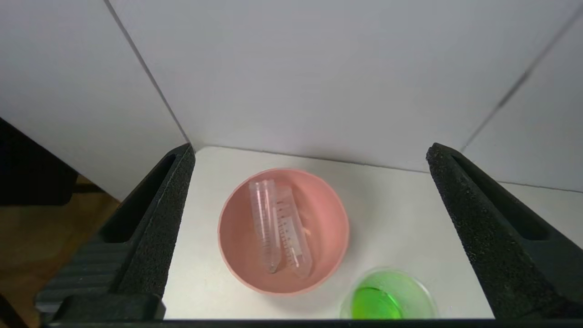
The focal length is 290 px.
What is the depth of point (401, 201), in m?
0.42
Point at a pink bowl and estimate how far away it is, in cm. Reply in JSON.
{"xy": [320, 208], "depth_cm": 38.0}
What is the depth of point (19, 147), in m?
0.69
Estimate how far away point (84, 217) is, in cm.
126.1
